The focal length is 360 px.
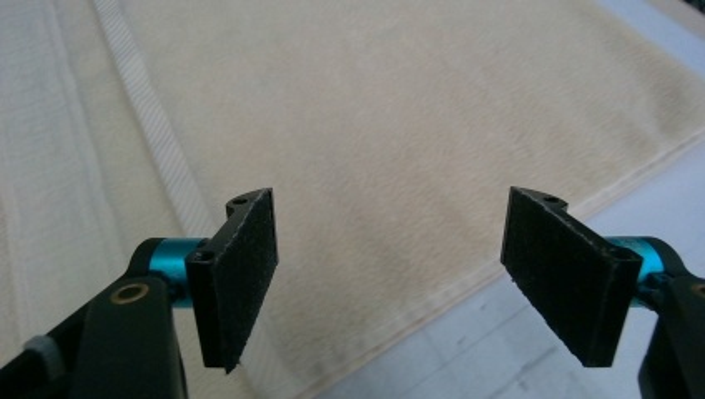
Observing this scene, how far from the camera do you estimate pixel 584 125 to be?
221mm

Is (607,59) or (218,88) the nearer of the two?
(218,88)

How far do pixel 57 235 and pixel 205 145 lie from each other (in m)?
0.08

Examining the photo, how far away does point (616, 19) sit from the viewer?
278 millimetres

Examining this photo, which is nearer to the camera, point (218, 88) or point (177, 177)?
point (177, 177)

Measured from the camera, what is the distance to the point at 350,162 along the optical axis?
7.69 inches

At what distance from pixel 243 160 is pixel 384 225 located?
0.08 m

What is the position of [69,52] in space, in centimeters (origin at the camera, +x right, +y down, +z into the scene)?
(-17.4, -9.0, 22.1)

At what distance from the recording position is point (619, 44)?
263 millimetres

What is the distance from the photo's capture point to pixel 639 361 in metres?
0.16

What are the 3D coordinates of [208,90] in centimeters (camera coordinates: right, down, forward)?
(-8.5, -6.4, 21.3)

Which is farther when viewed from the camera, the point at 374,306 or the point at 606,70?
the point at 606,70

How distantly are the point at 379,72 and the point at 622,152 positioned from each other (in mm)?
153

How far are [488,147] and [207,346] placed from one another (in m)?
0.18

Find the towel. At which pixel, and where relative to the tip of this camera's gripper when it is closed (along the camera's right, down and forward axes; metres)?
[374,125], offset (0.004, -0.049, 0.096)

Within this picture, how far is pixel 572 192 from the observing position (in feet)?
0.65

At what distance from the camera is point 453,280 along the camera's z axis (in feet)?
0.55

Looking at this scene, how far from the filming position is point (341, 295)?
0.526ft
